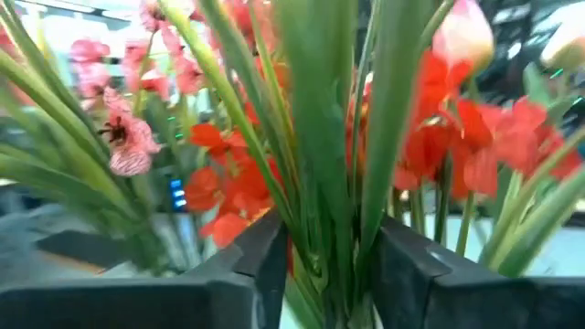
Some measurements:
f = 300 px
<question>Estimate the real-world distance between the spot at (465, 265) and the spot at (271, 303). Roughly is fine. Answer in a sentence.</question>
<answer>My estimate is 2 inches.</answer>
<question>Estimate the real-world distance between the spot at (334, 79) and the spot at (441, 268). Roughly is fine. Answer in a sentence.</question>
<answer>My estimate is 2 inches.</answer>
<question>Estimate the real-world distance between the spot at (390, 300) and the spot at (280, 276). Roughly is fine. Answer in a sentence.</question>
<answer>My estimate is 1 inch.</answer>
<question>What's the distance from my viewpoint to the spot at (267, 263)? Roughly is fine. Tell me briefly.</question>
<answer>Somewhere near 3 inches.</answer>
